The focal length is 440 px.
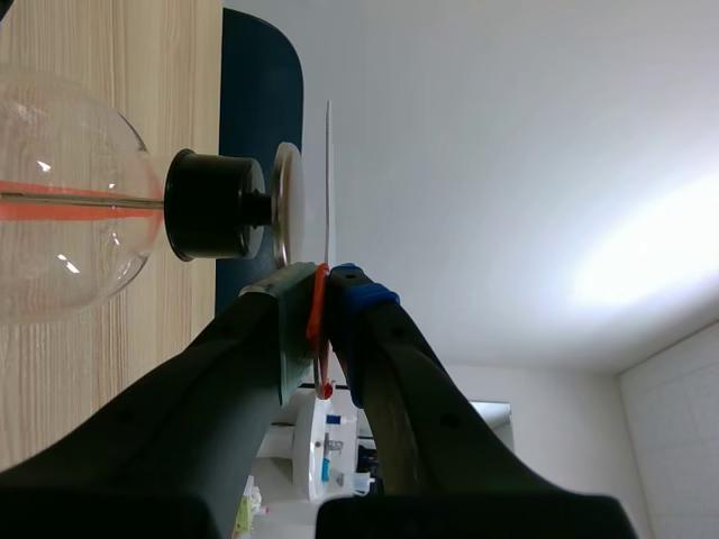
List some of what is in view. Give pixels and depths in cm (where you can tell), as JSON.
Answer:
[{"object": "white disc", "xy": [293, 207]}, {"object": "black stopper", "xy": [214, 206], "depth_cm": 14.0}]

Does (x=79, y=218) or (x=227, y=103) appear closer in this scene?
(x=79, y=218)

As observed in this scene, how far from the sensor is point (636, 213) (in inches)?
51.98

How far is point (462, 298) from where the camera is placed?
184.4 centimetres

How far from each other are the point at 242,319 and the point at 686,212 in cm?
156.7

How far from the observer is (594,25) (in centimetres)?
86.1

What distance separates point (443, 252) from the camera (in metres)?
1.56

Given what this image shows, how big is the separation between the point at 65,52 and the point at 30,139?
0.16 m

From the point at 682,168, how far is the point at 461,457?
4.608 ft

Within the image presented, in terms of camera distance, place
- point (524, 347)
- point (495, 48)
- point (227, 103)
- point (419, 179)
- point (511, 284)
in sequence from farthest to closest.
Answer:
point (524, 347)
point (511, 284)
point (419, 179)
point (495, 48)
point (227, 103)

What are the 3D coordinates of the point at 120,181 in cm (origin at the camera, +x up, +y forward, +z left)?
(2.7, 13.8, 7.8)

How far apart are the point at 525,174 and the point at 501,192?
8.8 cm

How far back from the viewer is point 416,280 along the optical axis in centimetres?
173.7

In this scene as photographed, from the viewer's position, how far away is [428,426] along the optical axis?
0.07 metres

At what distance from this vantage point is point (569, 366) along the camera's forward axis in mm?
2432

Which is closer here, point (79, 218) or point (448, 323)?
point (79, 218)

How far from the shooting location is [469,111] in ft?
3.45

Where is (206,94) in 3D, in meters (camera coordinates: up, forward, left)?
(0.183, 0.462, 0.169)
